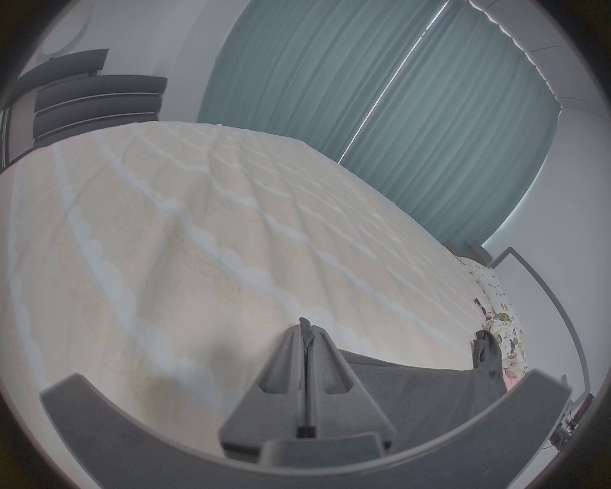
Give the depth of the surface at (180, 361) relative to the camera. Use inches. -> 2.4in
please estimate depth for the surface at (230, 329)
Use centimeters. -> 8.7cm
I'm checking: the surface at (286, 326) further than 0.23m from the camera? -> no
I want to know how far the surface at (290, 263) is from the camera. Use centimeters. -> 14.9cm
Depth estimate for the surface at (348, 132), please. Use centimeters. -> 120.3cm
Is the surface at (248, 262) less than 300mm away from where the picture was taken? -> yes
